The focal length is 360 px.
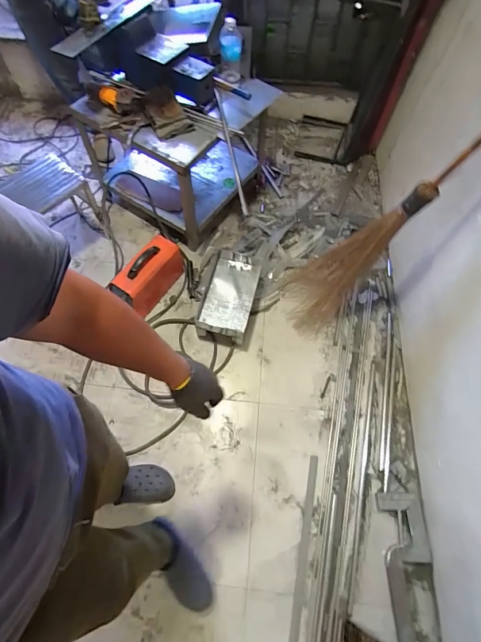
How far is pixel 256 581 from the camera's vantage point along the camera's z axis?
1238mm

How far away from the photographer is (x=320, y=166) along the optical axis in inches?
77.71

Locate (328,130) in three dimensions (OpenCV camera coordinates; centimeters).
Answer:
(52.7, -114.8, 208.1)

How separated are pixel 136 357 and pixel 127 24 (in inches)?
51.80

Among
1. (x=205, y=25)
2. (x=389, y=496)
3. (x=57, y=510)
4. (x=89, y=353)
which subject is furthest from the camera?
(x=205, y=25)

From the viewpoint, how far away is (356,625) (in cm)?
118.6

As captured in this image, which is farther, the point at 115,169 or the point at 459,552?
the point at 115,169

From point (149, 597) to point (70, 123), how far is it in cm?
243.0

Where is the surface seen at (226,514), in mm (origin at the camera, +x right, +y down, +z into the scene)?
(-49, 684, 1342)

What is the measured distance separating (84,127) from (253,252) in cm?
126.0

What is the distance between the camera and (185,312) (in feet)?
5.35

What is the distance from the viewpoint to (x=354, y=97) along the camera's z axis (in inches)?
76.40

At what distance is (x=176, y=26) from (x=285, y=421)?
187.9 centimetres

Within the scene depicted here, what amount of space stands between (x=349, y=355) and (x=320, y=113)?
1447mm

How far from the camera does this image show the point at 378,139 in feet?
6.35

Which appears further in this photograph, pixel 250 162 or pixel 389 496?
pixel 250 162

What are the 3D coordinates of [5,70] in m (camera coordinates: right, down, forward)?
(-1.387, -1.494, 1.979)

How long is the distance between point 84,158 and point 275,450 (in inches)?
73.54

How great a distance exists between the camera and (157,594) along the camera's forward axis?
1208 millimetres

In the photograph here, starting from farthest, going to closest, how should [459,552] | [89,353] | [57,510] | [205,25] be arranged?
1. [205,25]
2. [459,552]
3. [89,353]
4. [57,510]

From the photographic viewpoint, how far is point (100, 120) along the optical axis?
1.40 m

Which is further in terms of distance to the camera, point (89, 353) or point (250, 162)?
point (250, 162)

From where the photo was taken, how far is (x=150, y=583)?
1.22 metres
